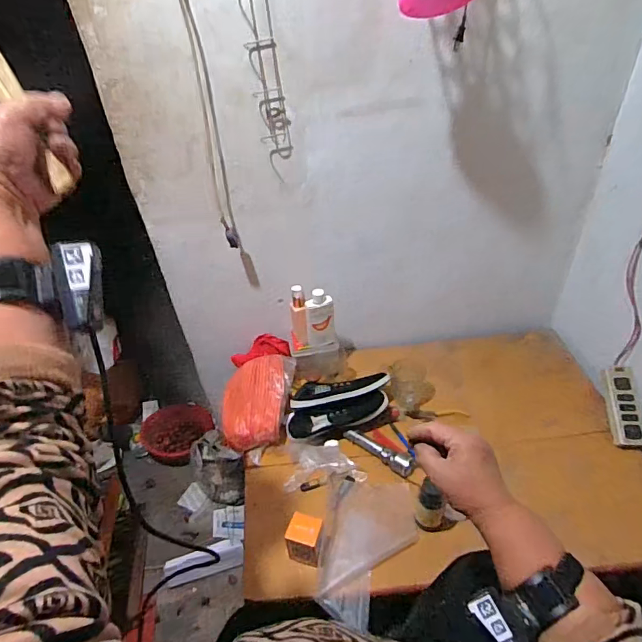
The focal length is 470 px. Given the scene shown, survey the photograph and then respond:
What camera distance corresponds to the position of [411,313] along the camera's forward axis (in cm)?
122.8

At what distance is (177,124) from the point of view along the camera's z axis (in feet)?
2.828

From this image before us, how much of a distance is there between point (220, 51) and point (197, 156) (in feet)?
0.590

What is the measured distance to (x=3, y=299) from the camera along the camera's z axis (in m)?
0.341

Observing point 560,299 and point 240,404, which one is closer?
point 240,404

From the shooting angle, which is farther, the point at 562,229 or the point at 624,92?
the point at 562,229

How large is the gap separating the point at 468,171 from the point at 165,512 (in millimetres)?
1249

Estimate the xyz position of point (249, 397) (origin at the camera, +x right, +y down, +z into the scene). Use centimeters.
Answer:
(-16.5, 17.7, 105.8)

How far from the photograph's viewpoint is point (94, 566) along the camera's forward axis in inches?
9.96

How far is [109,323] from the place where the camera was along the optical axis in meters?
1.616

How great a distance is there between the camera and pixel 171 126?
0.864m

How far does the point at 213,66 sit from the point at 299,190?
0.902ft

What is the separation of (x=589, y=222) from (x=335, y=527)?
2.944 ft

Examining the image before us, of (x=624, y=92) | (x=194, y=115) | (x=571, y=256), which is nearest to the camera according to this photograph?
(x=194, y=115)

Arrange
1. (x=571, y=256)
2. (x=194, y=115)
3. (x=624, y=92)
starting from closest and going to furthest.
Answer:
1. (x=194, y=115)
2. (x=624, y=92)
3. (x=571, y=256)

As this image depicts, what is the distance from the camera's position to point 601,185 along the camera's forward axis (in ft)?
3.515

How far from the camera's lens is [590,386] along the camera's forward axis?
3.595 ft

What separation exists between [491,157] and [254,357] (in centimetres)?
70.7

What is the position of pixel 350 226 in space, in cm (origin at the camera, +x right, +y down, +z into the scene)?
(6.4, -21.0, 106.4)

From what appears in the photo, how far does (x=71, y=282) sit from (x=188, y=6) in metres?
0.624

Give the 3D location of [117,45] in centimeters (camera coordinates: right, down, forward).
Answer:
(-34.1, -45.6, 78.9)

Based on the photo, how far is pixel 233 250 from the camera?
105.0 cm

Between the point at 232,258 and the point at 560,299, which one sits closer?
the point at 232,258
